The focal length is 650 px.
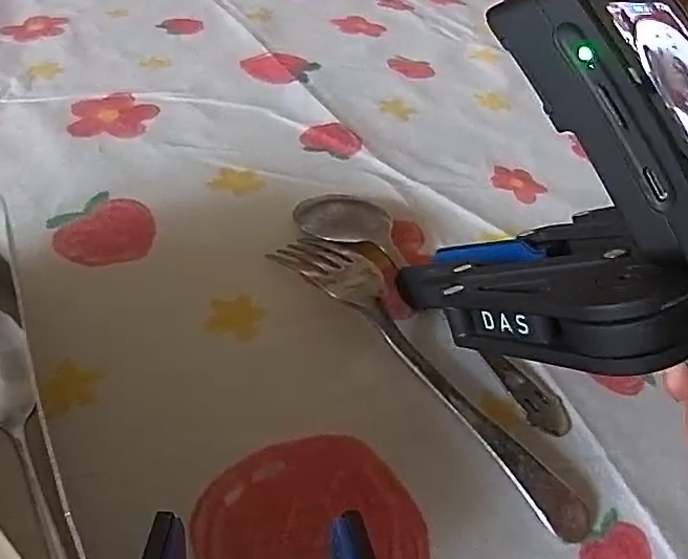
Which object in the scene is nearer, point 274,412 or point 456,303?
point 456,303

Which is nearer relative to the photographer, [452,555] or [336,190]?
[452,555]

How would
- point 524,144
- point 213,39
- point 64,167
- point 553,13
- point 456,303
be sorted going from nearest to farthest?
point 553,13
point 456,303
point 64,167
point 524,144
point 213,39

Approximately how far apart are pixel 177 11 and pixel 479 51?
24.7cm

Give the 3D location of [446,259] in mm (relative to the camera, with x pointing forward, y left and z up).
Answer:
(277, -44, 9)

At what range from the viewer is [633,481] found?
23.3 cm

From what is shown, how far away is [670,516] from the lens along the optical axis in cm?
22.4

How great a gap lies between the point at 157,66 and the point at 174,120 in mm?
75

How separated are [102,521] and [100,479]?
0.016 metres

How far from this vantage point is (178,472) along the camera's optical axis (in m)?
0.203

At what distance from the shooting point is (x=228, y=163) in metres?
0.333

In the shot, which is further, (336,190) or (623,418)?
(336,190)

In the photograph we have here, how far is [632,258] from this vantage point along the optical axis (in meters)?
0.166

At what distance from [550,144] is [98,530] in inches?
14.21

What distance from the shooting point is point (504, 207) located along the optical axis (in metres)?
0.348

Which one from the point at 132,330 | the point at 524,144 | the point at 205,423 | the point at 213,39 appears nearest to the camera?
the point at 205,423

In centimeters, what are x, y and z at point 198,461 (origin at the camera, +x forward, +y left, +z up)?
(20.7, 4.9, -6.1)

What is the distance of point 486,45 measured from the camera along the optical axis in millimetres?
523

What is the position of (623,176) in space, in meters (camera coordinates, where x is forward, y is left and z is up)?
(0.152, -0.071, 0.027)

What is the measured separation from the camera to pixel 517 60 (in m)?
0.162

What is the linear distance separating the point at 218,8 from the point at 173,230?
0.948 feet

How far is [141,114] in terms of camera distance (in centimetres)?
35.7

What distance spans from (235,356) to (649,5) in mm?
192
